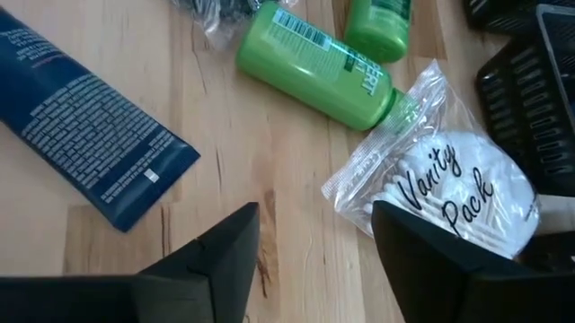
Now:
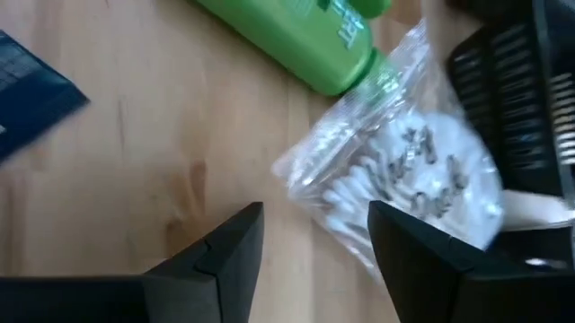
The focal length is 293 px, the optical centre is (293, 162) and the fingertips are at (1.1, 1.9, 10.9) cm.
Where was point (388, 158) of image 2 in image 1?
[416, 174]
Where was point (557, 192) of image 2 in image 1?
out of view
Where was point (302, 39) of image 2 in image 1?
[335, 95]
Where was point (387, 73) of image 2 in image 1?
[407, 107]
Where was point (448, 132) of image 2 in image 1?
[471, 148]
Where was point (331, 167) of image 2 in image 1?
[368, 186]
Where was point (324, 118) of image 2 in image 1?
[359, 148]
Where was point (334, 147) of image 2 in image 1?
[369, 170]
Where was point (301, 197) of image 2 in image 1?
[346, 211]
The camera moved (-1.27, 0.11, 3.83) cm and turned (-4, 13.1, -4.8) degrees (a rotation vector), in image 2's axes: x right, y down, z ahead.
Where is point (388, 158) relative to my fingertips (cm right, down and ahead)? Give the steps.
Same point in image 1: (416, 174)
Lens distortion: small
Without the rotation = (416, 174) rotated by (4, -13.1, 4.8) degrees = (342, 160)
Shift in x = 342 - 388 = -46 px
Pixels from centre = 342 - 293 = 49 px
Depth = (focal length * move right - pixels from centre * move ahead) / shift = (293 * (-1.27) - 49 * 3.83) / (-46) = (-372.11 - 187.67) / (-46) = -559.78 / (-46) = 12.2 cm
Right of the camera = (x - centre x) * depth / focal length = (388 - 293) * 12.2 / 293 = 4.0 cm
Down from the camera = (y - centre y) * depth / focal length = (158 - 162) * 12.2 / 293 = -0.2 cm
From the fingertips = (right, down, depth) - fingertips = (4.0, -0.2, 12.2) - (1.1, 1.9, 10.9) = (2.9, -2.1, 1.3) cm
Between the fingers? no
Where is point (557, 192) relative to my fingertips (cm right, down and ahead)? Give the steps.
Same point in image 1: out of view, so can't triangulate
Depth by eye: about 12.8 cm
Right of the camera: about 11.7 cm
Down from the camera: about 1.3 cm
From the fingertips = (right, down, depth) - fingertips = (11.7, 1.3, 12.8) - (1.1, 1.9, 10.9) = (10.6, -0.6, 1.9) cm
Between the fingers? no
